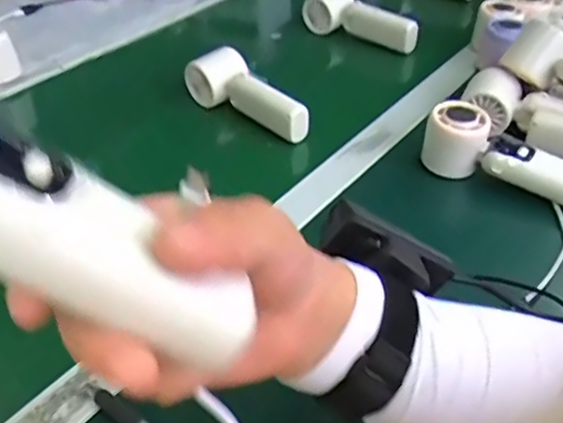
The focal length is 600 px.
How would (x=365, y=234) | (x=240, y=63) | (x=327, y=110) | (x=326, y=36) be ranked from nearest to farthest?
(x=365, y=234), (x=240, y=63), (x=326, y=36), (x=327, y=110)

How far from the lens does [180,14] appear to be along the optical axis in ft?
3.125

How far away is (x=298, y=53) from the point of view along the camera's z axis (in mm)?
923

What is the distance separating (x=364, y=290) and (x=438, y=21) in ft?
2.813

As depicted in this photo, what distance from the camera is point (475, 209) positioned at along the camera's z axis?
0.563m

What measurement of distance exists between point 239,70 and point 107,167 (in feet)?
0.916

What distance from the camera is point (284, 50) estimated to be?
37.87 inches

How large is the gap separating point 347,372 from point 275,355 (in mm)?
39

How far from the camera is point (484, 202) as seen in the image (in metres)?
0.557

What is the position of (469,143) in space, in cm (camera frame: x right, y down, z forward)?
(17.4, -6.3, 54.8)

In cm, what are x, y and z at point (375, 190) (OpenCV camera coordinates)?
(9.9, -2.3, 62.3)

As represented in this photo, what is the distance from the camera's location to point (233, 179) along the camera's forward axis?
72.9cm

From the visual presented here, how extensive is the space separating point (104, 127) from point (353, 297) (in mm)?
634

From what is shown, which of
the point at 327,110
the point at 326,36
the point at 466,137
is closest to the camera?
the point at 466,137

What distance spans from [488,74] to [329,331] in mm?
472

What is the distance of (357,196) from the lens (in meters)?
0.634

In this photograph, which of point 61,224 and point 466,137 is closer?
point 61,224

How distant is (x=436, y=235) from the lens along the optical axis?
0.600 m

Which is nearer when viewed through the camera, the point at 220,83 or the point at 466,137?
the point at 466,137

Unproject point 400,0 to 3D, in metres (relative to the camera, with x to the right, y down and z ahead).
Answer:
(0.210, -0.373, 1.042)

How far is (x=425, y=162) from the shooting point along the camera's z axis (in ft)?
1.907

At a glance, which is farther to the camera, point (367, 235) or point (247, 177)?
point (247, 177)

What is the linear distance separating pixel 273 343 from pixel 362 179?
0.408 metres
